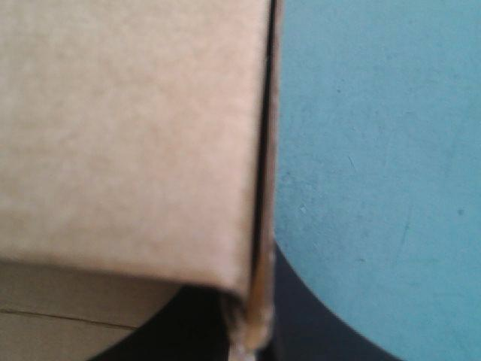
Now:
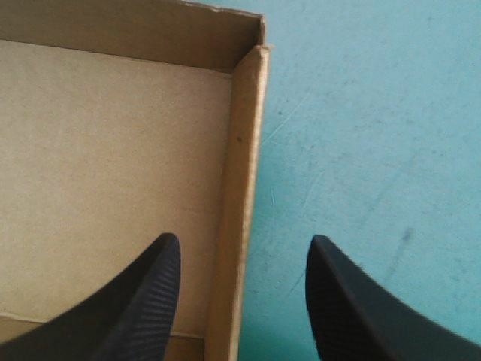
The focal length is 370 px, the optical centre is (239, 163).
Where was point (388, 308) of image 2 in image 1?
on the gripper
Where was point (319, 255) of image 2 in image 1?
on the gripper
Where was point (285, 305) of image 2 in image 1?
[398, 269]
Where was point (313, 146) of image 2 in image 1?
[377, 112]
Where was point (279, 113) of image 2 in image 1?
[338, 91]
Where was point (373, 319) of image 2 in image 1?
on the gripper
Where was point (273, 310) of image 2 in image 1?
[386, 276]
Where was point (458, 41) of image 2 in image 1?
[471, 10]
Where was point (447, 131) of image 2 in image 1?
out of view
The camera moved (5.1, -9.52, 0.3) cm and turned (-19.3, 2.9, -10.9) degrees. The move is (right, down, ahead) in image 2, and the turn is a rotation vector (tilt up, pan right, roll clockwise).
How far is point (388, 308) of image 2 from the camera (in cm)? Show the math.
In image 1: it moves with the camera, so can't triangulate
Depth ~ 7.9 cm
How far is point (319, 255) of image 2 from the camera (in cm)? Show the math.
In image 1: it moves with the camera, so can't triangulate
Depth ~ 10.5 cm
